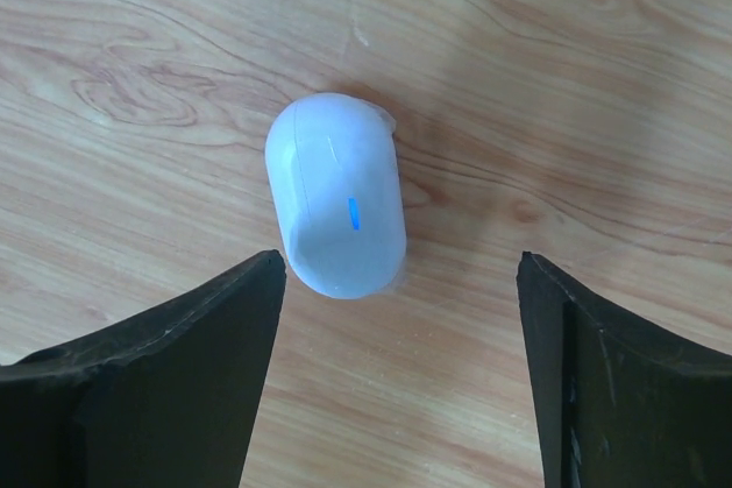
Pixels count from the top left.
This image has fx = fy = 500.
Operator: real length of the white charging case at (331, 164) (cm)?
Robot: 6.4 cm
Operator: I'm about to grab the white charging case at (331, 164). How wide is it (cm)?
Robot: 3.9 cm
